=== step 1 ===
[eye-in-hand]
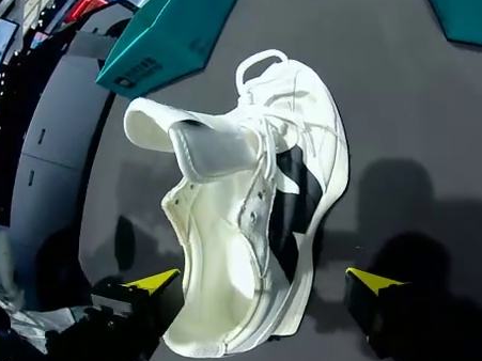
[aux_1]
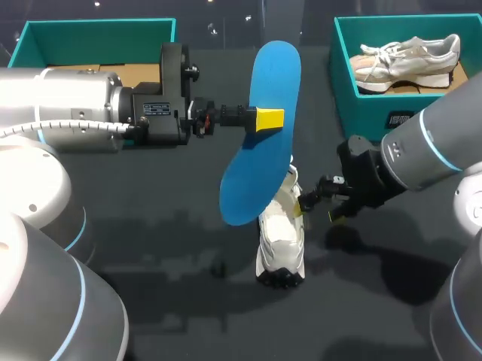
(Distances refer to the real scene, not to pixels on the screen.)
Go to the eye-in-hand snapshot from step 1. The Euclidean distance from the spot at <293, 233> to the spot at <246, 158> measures 0.068 meters.
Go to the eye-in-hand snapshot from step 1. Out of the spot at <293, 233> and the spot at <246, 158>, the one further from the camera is the spot at <293, 233>.
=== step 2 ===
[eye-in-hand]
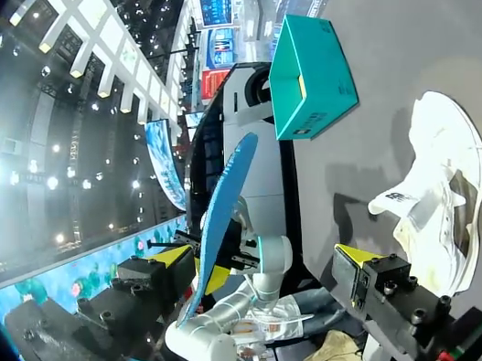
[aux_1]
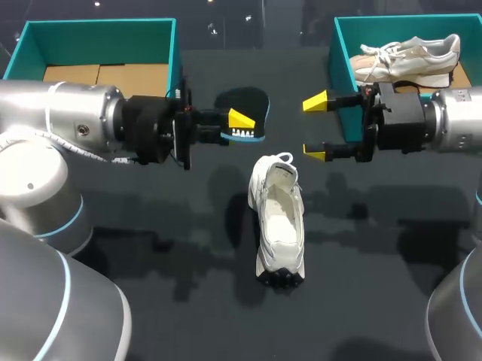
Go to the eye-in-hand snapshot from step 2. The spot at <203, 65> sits 6.271 meters from the camera.
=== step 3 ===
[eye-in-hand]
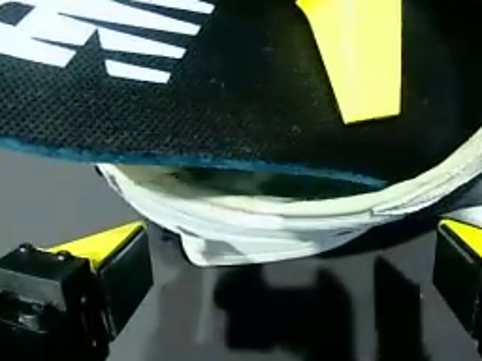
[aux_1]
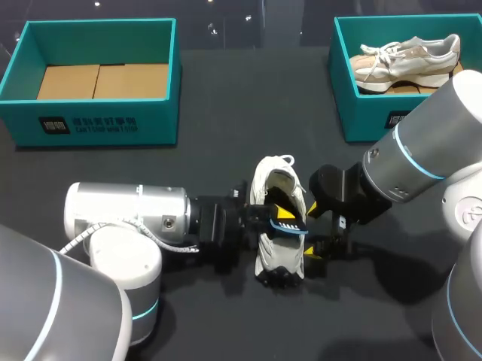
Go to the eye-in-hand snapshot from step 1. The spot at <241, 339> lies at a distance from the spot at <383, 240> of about 0.143 meters.
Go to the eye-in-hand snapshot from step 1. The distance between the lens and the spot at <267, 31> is 0.324 meters.
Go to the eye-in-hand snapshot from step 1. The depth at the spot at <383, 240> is 0.165 meters.
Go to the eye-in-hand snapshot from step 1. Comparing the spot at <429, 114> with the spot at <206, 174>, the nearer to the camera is the spot at <206, 174>.
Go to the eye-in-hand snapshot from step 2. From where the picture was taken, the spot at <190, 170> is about 2.677 meters away.
